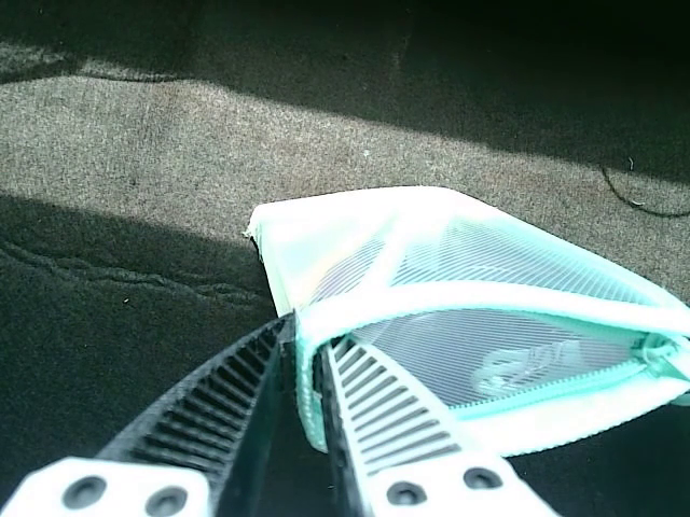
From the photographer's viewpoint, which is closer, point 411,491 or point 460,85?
point 411,491

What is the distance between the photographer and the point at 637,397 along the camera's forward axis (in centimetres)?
15.8

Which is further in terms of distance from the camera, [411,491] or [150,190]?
[150,190]

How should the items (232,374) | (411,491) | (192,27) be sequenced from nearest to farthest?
1. (411,491)
2. (232,374)
3. (192,27)

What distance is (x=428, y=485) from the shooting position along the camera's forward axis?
76 mm

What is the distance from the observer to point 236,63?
238 mm

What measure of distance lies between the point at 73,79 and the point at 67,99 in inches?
0.41

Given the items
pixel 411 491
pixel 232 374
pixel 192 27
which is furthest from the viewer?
pixel 192 27

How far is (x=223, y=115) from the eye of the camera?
240mm

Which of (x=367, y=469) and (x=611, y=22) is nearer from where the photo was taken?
(x=367, y=469)

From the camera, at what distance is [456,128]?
0.795 feet

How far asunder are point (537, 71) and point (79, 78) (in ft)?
0.732

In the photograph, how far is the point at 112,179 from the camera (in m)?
0.240

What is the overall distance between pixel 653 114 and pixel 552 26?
2.64 inches

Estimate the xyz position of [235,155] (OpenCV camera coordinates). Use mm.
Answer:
(-52, -54, 241)

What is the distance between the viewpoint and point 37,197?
0.788ft

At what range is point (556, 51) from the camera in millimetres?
240

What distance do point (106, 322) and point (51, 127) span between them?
3.89 inches

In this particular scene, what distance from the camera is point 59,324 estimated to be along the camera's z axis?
0.244m

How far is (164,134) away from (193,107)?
0.019 metres

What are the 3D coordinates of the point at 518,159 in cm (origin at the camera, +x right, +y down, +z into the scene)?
(8.8, -5.2, 24.4)

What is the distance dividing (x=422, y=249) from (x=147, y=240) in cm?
13.5

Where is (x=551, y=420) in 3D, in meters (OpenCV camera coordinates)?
(0.068, 0.050, 0.157)
